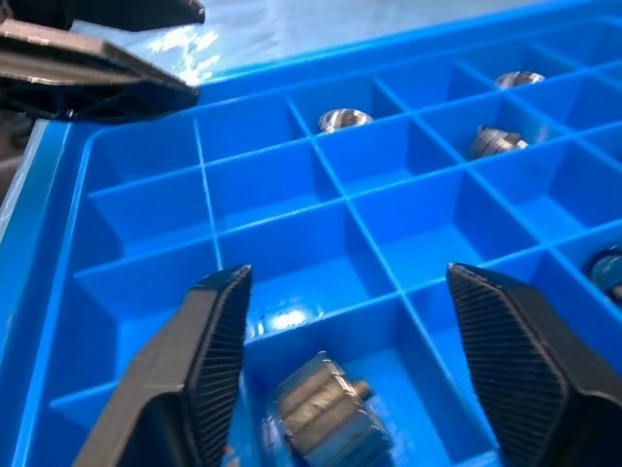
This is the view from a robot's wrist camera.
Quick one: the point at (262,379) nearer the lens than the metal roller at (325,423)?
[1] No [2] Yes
1
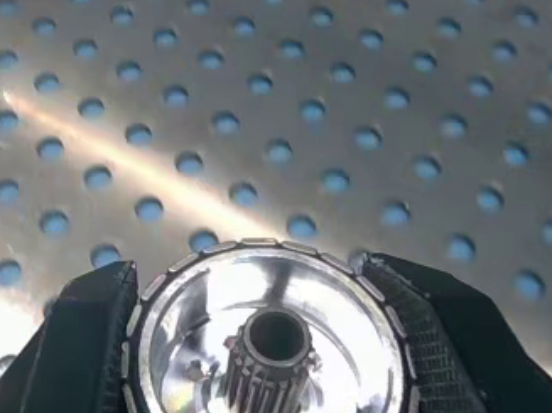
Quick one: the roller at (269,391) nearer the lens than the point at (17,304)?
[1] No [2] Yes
2
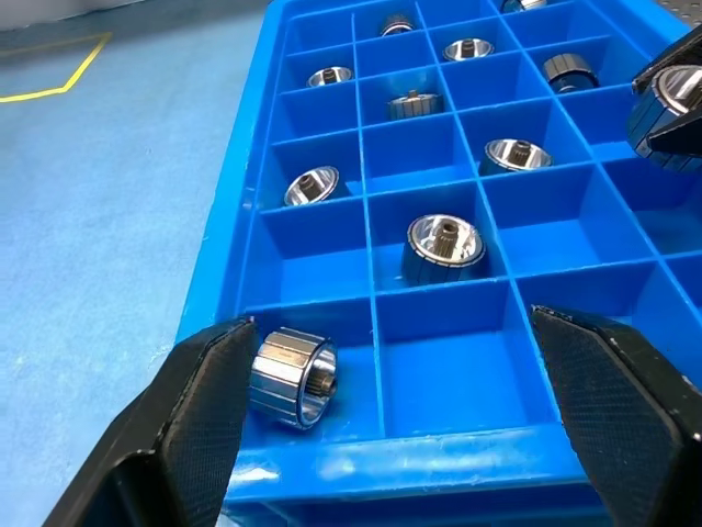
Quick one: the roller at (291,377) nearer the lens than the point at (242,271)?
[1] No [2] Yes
2
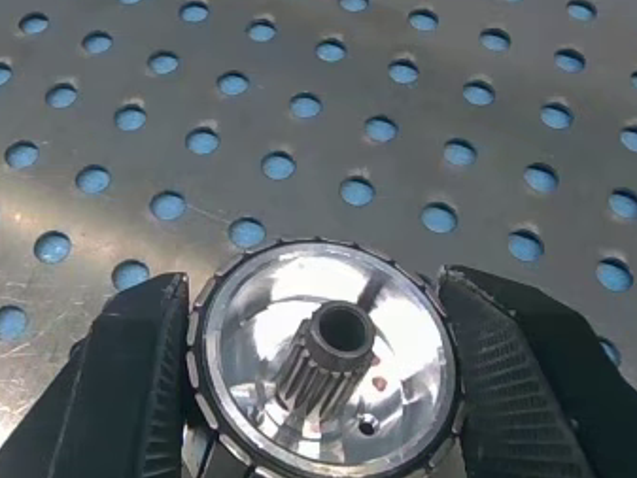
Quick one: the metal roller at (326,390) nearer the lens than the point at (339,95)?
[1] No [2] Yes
2
